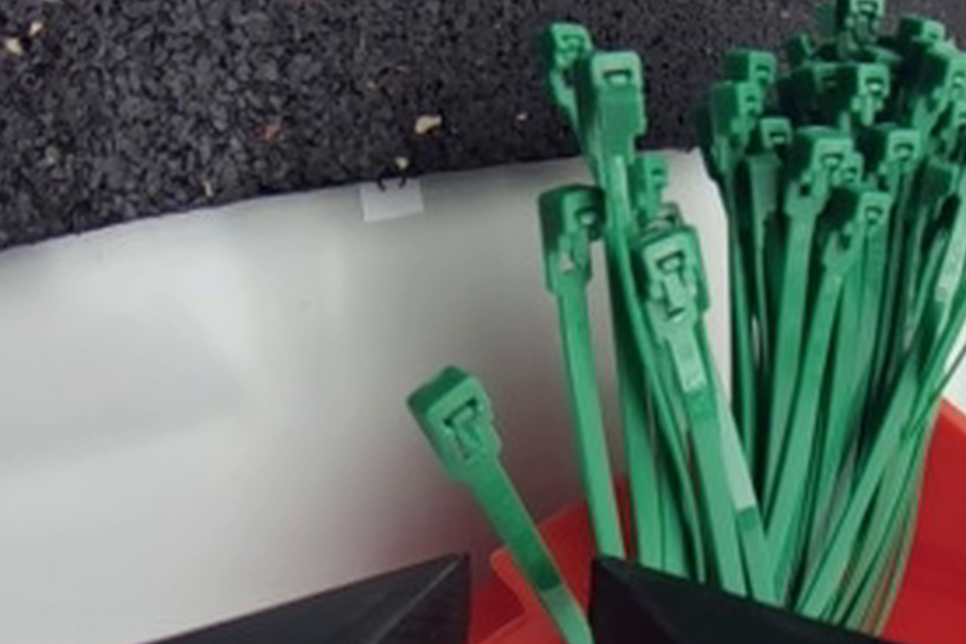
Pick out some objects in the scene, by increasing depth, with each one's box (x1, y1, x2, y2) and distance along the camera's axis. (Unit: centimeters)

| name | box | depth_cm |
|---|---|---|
| green cable tie | [570, 52, 665, 567] | 9.9 |
| green cable tie | [539, 186, 623, 556] | 10.4 |
| green cable tie | [637, 228, 749, 595] | 10.8 |
| green cable tie | [826, 63, 892, 133] | 11.7 |
| green cable tie | [696, 80, 763, 416] | 11.7 |
| green cable tie | [732, 116, 788, 476] | 11.9 |
| green cable tie | [886, 14, 948, 60] | 11.9 |
| green cable tie | [724, 49, 777, 108] | 12.2 |
| green cable tie | [539, 24, 595, 136] | 12.7 |
| green cable tie | [812, 189, 889, 511] | 13.9 |
| green cable tie | [766, 224, 858, 592] | 14.0 |

